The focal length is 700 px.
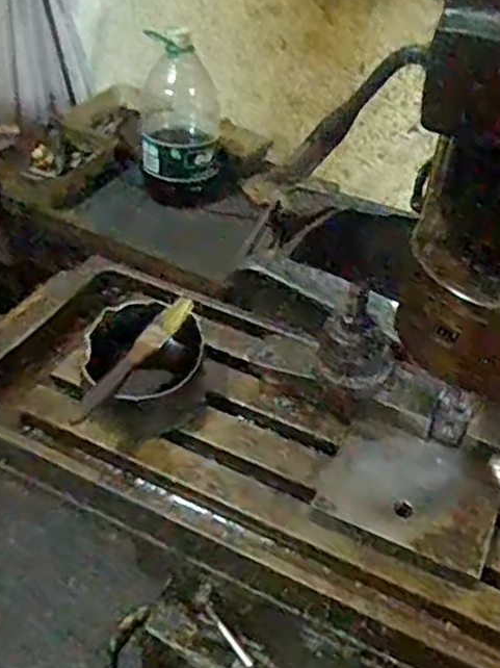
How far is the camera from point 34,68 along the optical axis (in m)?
2.096

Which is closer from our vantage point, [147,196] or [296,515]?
[296,515]

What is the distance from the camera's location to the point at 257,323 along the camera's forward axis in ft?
2.295

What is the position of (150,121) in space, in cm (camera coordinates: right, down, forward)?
(-22.0, -47.0, 154.9)

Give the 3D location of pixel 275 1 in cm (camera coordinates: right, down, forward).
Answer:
(6.3, -80.4, 168.1)

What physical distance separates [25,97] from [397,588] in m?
2.055

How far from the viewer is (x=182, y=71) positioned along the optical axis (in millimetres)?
1470

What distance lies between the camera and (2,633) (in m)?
1.331

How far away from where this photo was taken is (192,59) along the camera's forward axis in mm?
1463

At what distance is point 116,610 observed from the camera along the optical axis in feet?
4.318

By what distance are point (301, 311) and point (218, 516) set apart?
23.2cm

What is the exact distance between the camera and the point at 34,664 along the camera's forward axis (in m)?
1.280

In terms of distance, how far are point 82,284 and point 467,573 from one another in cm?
47.0

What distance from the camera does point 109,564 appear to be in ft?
4.531

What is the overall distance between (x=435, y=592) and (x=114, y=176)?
1352 mm

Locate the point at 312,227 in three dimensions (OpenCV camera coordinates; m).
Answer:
(0.071, -0.121, 0.791)

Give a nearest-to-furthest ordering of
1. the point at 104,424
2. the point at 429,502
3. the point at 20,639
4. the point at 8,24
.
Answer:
the point at 429,502 < the point at 104,424 < the point at 20,639 < the point at 8,24

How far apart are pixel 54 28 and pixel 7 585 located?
58.48 inches

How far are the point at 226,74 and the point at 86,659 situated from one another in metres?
1.469

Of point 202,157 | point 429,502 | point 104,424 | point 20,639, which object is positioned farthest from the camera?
point 202,157

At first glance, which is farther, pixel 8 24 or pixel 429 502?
pixel 8 24

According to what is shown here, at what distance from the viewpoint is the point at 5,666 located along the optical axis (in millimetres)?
1279

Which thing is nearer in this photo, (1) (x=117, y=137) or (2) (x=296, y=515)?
(2) (x=296, y=515)
